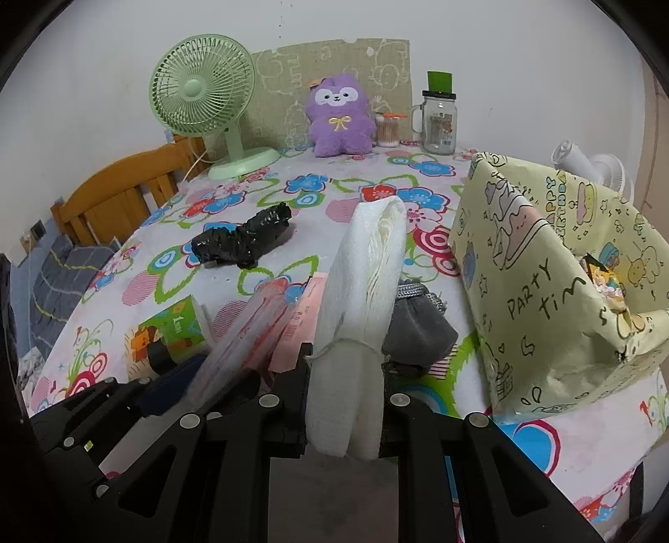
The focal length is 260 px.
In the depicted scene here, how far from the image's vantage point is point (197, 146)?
0.550 meters

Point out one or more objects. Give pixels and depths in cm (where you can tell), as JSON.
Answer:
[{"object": "yellow party bag", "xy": [543, 272], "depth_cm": 7.5}, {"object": "clear pack", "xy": [255, 317]}, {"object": "grey pouch", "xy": [418, 329], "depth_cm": 13.3}]

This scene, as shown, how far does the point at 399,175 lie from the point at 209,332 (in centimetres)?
35.2

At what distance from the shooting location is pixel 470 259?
161 mm

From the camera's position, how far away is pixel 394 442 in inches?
2.58

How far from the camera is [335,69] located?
44.8 centimetres

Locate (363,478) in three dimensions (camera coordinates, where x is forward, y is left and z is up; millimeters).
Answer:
(103, -16, -98)

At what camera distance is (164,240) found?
1.022ft

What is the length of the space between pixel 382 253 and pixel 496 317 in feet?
0.289

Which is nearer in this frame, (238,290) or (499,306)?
(499,306)

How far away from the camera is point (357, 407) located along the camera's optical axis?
0.065 metres

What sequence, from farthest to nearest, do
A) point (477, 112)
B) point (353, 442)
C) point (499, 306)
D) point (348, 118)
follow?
1. point (477, 112)
2. point (348, 118)
3. point (499, 306)
4. point (353, 442)

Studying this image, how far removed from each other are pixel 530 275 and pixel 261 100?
67.6cm

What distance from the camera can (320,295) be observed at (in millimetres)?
186

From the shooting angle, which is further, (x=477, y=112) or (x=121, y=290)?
(x=477, y=112)

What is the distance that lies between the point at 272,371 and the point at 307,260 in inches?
4.55

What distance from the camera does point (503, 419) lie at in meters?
0.099

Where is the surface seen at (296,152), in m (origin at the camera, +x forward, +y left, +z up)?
(0.549, 0.086, 0.319)
